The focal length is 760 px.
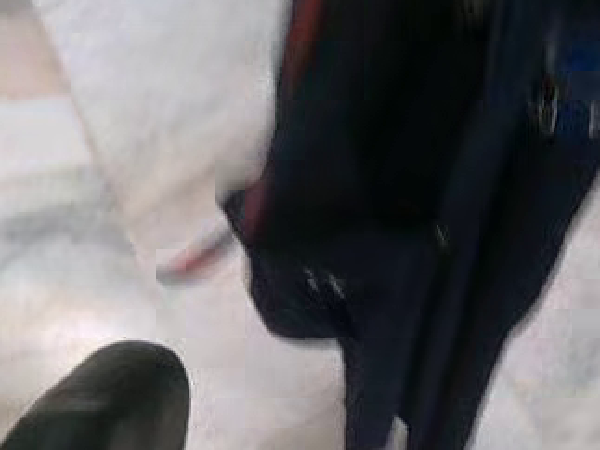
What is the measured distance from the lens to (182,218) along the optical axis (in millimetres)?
912

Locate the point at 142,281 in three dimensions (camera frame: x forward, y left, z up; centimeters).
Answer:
(86.8, 17.6, -6.5)

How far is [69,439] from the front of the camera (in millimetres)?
71

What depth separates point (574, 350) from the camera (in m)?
0.854

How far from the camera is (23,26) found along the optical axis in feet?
3.396

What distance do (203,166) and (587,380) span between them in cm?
52.7

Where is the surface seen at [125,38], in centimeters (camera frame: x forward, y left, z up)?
(103.9, 22.4, 24.0)

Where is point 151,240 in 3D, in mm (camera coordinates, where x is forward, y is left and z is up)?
(895, 169, -20)

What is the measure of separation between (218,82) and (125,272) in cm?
29.1

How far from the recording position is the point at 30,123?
3.159 ft

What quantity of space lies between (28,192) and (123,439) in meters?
0.893

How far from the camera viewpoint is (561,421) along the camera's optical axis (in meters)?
0.805

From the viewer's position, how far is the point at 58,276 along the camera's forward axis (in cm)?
86.7

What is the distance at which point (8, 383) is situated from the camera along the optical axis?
2.625 ft

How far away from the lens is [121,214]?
0.910 metres

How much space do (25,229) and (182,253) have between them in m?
0.179

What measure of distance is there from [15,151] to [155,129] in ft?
0.537
